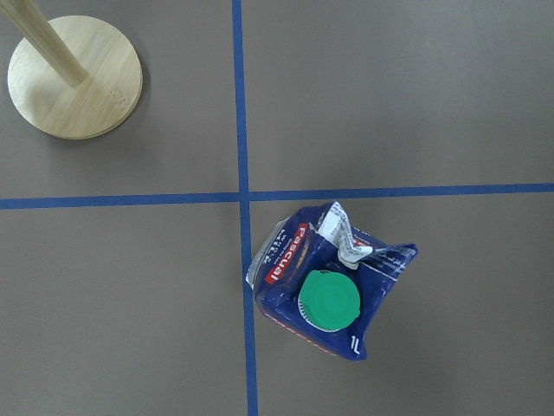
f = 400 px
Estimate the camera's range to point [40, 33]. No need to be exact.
The depth is 31 cm.
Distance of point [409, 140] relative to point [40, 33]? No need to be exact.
Just about 36 cm.
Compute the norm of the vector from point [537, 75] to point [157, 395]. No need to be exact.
55 cm or so.
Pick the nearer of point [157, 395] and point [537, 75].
Point [157, 395], by the look of it.
